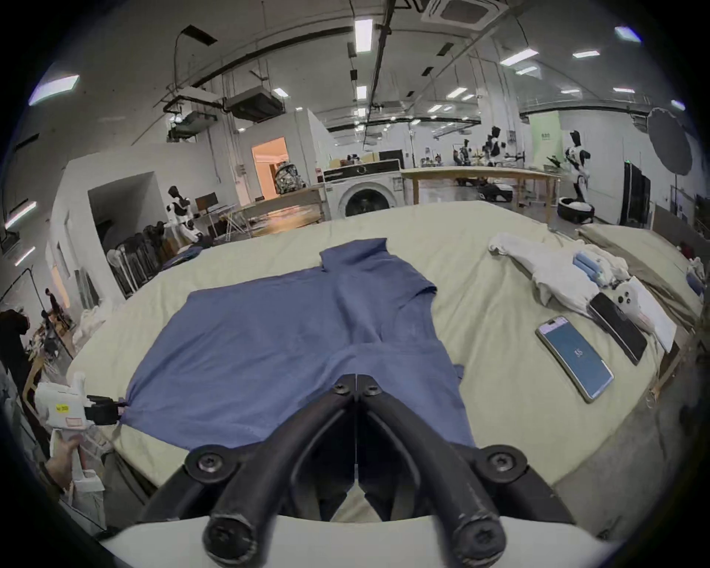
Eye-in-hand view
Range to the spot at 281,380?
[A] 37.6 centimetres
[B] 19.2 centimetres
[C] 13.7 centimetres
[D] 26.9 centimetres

[D]

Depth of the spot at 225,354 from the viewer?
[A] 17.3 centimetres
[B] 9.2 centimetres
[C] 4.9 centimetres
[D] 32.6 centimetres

[D]

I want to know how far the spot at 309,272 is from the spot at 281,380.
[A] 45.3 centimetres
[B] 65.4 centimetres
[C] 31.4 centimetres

[C]

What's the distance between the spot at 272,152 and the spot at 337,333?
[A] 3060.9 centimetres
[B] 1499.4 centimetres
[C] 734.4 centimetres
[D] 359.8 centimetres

[C]

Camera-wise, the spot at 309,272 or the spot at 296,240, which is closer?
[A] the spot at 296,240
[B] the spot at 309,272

[B]

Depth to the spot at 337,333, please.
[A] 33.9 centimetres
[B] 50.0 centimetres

[A]

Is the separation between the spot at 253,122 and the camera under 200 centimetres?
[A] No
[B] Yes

[A]

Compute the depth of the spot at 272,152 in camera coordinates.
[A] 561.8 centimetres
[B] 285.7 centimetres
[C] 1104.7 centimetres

[A]

